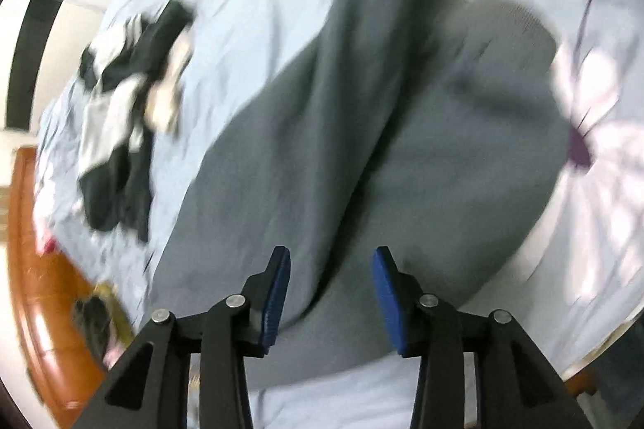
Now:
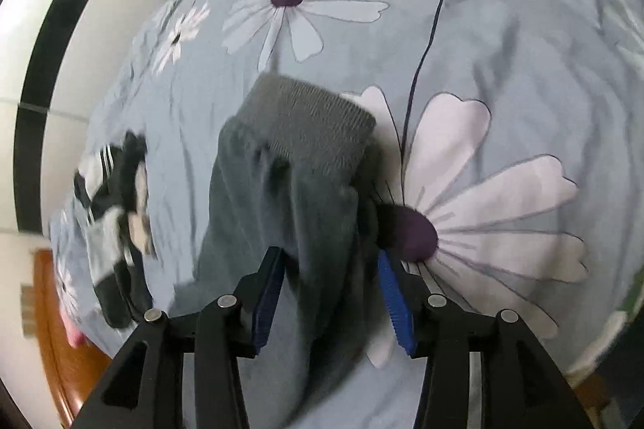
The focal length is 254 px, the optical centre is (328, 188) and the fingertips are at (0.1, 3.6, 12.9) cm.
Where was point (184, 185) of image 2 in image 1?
[260, 47]
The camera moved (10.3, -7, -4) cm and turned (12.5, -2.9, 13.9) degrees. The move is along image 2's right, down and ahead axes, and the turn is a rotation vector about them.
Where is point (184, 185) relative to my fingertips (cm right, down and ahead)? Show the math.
Match in image 1: (260, 47)
Lens distortion: too large to triangulate
Depth ~ 29.0 cm
Right of the camera ~ -18.6 cm
Down from the camera ~ -0.4 cm
From the fingertips = (right, down, depth) - fingertips = (-18.6, -0.4, 29.0) - (0.1, 3.6, 12.9) = (-18.7, -4.0, 16.1) cm
Between the fingers? no
